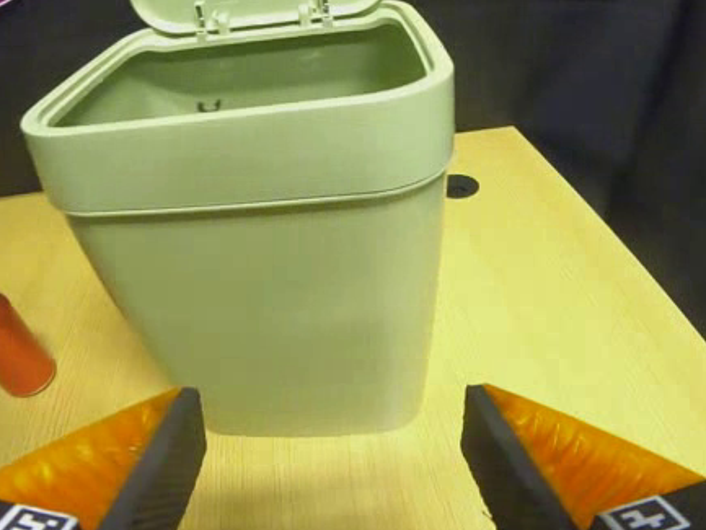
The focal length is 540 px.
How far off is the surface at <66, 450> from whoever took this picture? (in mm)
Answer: 105 mm
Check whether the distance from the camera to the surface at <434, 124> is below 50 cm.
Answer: yes
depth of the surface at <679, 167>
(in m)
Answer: 0.671 m
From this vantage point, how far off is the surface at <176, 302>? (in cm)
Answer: 25.8 cm
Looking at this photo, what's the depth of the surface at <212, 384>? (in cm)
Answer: 31.9 cm
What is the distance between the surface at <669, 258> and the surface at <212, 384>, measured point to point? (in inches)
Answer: 29.5 in
